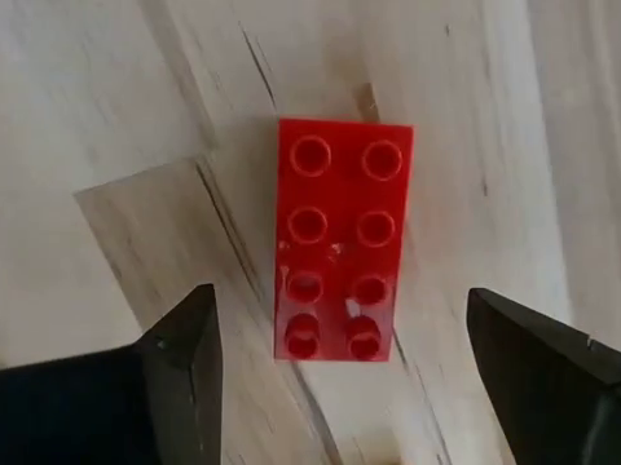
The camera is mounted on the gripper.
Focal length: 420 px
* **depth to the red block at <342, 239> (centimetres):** 10.2
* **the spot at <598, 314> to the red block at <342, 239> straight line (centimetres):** 9.4
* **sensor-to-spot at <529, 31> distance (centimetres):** 10.6
